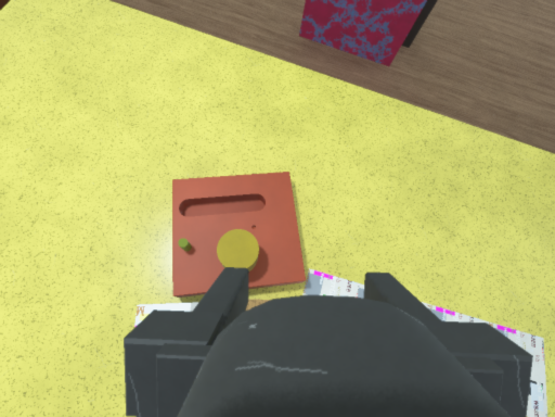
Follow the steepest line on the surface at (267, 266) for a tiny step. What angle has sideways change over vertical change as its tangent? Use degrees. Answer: 90 deg.
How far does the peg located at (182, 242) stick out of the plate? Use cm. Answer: 2.2 centimeters.
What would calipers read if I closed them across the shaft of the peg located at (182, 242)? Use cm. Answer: 1.0 centimeters.
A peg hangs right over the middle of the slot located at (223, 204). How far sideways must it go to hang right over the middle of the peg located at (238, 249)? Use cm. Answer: 6.4 centimeters.
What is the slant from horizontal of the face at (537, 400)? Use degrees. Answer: 0 deg.
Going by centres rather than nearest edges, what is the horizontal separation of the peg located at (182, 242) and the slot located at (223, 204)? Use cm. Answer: 6.3 centimeters.
